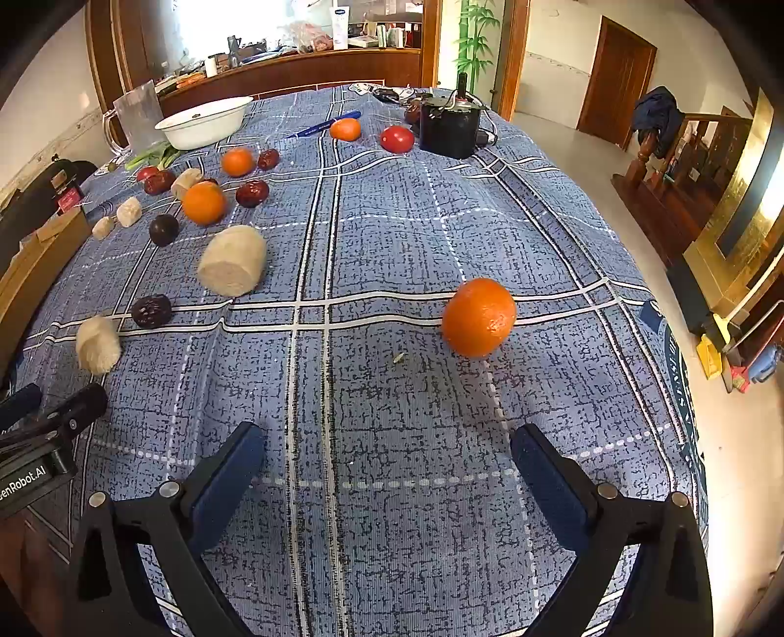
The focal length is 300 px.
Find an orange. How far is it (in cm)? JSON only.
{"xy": [480, 315], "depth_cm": 11.0}
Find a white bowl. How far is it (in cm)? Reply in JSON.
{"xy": [197, 127], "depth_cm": 25.8}
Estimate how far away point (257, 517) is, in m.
0.093
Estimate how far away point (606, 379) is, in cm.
11.1
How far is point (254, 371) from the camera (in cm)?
12.8
